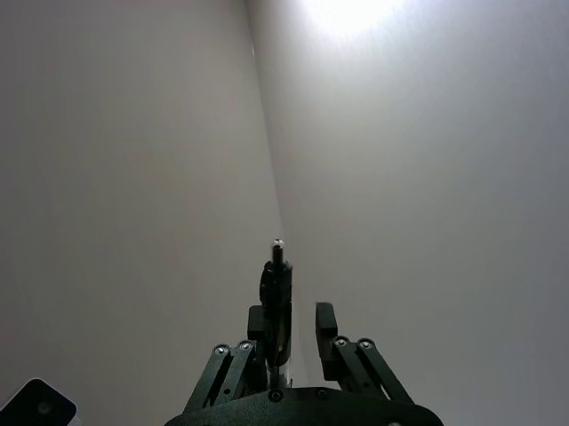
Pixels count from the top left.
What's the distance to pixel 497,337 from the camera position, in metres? roughly 0.508 meters
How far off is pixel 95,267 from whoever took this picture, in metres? roughly 0.630 meters
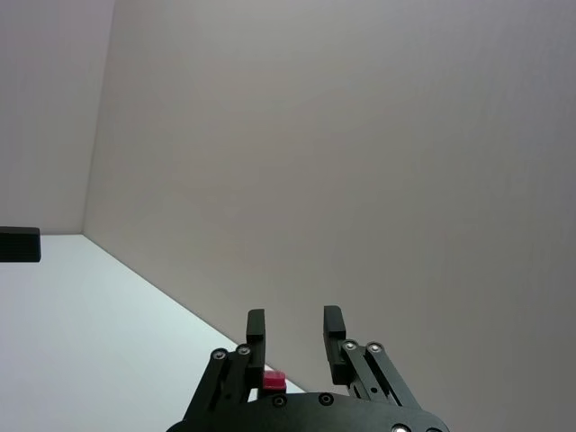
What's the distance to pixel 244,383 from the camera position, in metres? roughly 0.140 meters
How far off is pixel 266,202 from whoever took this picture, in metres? roughly 0.481 meters
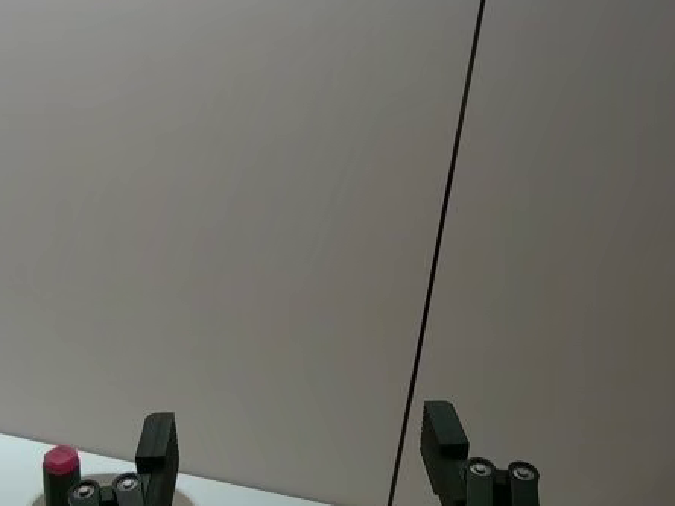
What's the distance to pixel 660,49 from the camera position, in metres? roughly 0.492 meters
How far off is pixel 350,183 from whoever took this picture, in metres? roughly 0.522 meters
